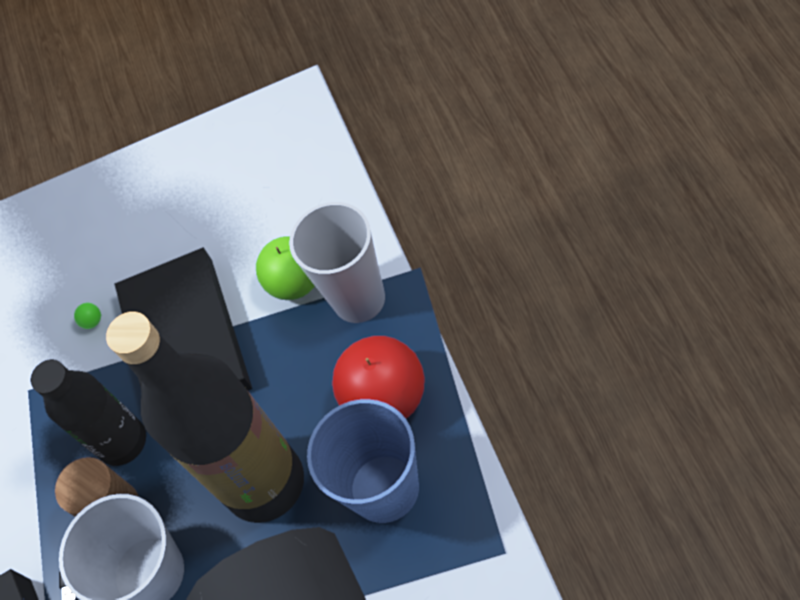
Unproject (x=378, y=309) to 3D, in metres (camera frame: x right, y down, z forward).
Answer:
(-0.020, 0.009, 1.047)

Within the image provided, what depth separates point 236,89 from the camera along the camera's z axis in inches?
88.09

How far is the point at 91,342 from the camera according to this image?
109.9 centimetres

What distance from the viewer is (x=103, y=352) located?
109.1cm

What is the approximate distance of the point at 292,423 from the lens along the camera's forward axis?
101.5 cm

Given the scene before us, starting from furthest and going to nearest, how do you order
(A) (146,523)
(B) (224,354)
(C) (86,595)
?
(B) (224,354), (A) (146,523), (C) (86,595)

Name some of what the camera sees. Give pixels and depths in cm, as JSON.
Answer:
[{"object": "ball", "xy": [87, 315], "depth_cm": 108.6}, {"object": "cup", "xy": [366, 459], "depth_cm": 97.6}]

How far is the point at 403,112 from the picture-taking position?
6.996 feet

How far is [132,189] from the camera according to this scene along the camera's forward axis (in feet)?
3.865

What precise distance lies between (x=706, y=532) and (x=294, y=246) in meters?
0.964

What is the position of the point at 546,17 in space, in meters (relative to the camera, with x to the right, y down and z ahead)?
(0.284, -0.547, 2.175)

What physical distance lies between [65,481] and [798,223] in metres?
1.344

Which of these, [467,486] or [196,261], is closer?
[467,486]

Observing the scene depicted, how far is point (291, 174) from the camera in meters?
1.148

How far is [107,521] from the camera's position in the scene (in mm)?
948

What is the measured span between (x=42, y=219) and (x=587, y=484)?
0.937 meters

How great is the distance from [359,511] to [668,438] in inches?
37.26

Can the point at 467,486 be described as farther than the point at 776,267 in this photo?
No
